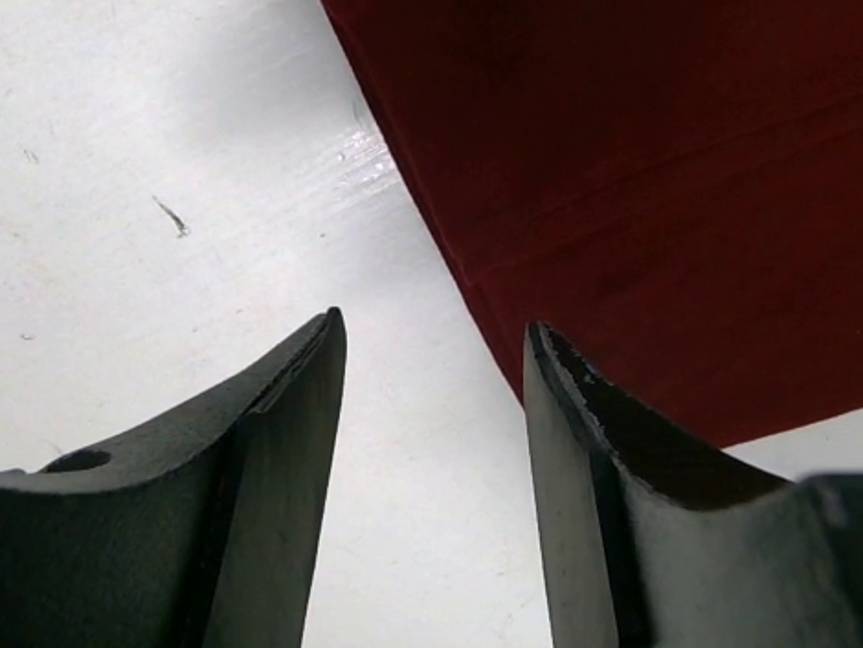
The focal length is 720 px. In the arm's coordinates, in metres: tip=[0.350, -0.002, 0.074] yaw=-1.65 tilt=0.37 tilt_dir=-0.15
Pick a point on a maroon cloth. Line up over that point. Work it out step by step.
Maroon cloth: pixel (704, 68)
Where the gripper would land: (436, 205)
Gap right in the image: about 0.068 m
Gap up in the image: about 0.040 m
Image right, in the arm's axes = (cos(yaw), sin(yaw)) = (cos(-1.65), sin(-1.65)) = (-0.079, -0.997)
Image up, in the arm's axes = (-sin(yaw), cos(yaw)) = (0.997, -0.079)
Move = gap right * image right + gap up * image up = 0.068 * (-0.079, -0.997) + 0.040 * (0.997, -0.079) = (0.035, -0.071) m
New position = tip + move = (0.350, -0.002) + (0.035, -0.071) = (0.385, -0.073) m
Length of the move = sqrt(0.035^2 + (-0.071)^2) = 0.079 m
Already lined up (within 0.02 m)? 0.079 >= 0.02, so no
